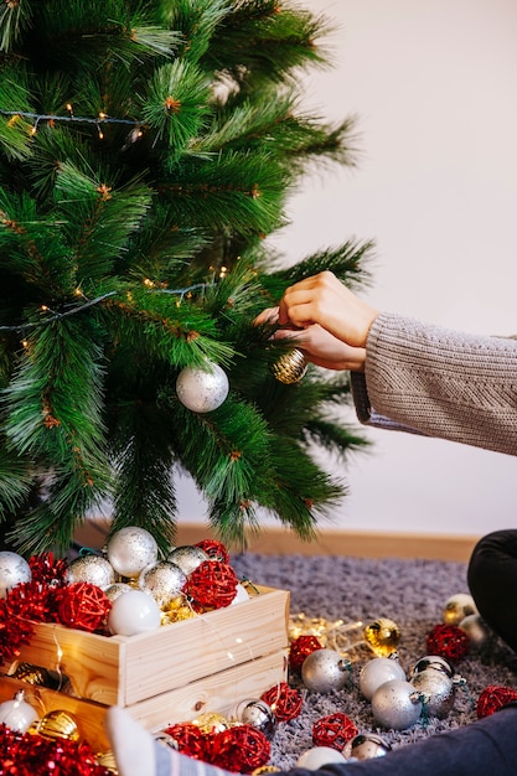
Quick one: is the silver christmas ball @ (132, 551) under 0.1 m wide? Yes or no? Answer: Yes
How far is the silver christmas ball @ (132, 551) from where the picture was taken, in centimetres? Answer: I'd say 159 cm.
